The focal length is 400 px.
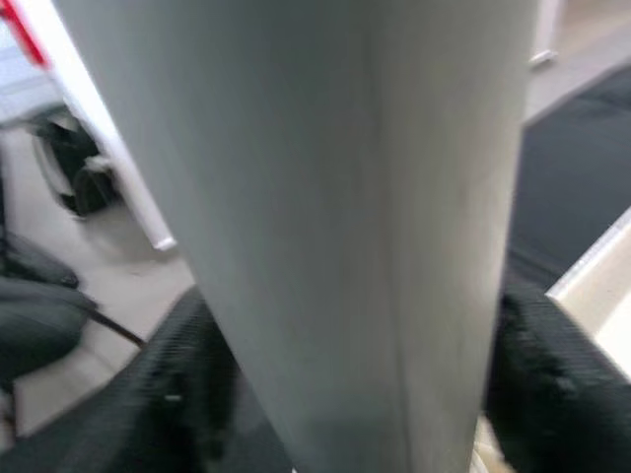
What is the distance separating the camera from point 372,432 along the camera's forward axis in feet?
0.20

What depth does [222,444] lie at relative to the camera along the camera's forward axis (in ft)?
0.22

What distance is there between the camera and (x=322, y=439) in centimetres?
6.3

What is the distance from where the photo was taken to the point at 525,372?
6.3 centimetres

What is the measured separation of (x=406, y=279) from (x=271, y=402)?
0.03 m

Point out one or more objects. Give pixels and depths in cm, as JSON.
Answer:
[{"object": "leg", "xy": [344, 216], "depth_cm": 4.6}]

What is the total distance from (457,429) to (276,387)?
31 mm

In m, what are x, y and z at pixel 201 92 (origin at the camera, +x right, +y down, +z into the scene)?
(-0.012, -0.015, 0.041)

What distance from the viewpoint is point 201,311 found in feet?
0.23

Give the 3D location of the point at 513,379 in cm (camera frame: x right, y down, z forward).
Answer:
(3.2, 2.4, 6.5)

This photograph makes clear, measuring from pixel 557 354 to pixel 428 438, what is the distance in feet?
0.08

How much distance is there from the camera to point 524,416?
0.07m

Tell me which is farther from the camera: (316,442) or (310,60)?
(316,442)

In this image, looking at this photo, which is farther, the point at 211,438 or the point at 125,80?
the point at 211,438

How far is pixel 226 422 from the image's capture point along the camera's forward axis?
0.228ft

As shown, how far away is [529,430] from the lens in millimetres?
64
